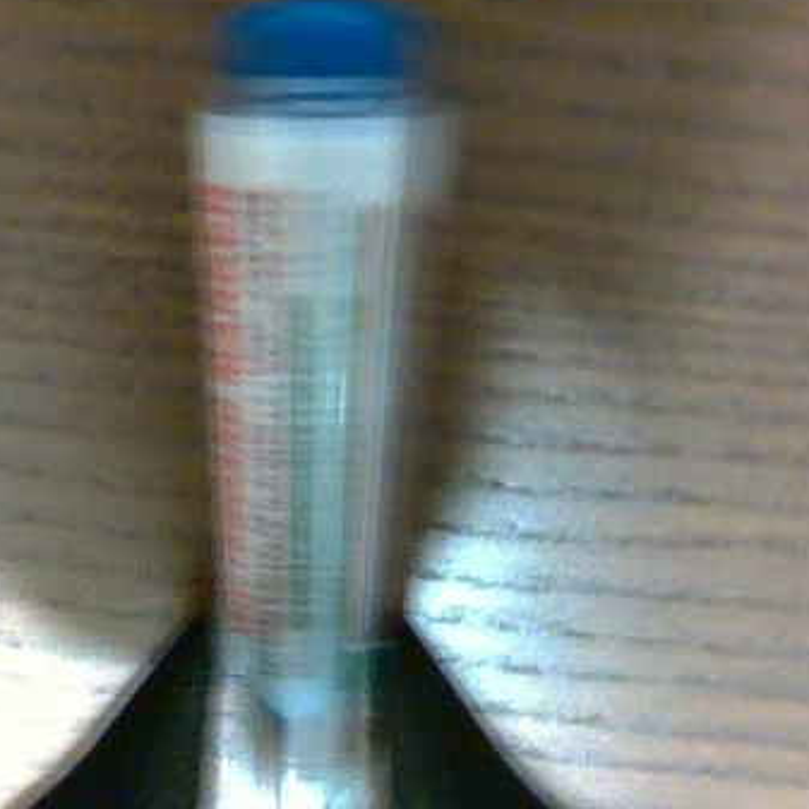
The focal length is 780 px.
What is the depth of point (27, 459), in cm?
8.5
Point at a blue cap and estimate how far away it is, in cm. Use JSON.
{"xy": [296, 37], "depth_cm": 6.4}
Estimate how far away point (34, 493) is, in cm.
8.6
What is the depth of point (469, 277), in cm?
7.6
